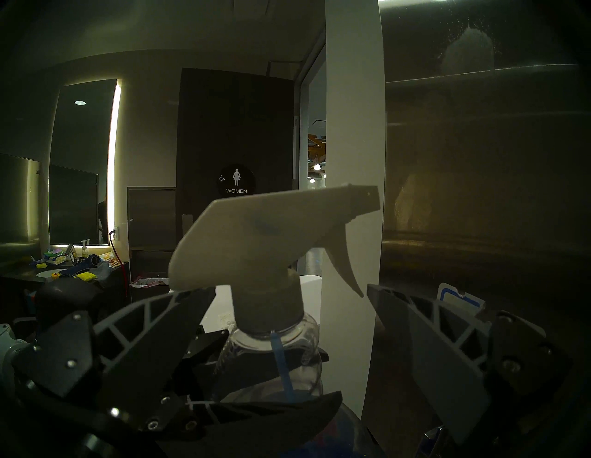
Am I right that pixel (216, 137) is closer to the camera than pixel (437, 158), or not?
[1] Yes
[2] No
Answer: 2
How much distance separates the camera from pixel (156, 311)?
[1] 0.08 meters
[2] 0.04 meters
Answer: 1
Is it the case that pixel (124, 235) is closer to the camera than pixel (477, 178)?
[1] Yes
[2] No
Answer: 2
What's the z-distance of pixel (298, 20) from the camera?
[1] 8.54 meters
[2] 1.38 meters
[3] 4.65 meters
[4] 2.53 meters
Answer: 2
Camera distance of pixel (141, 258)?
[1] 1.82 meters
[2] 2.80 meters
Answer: 1
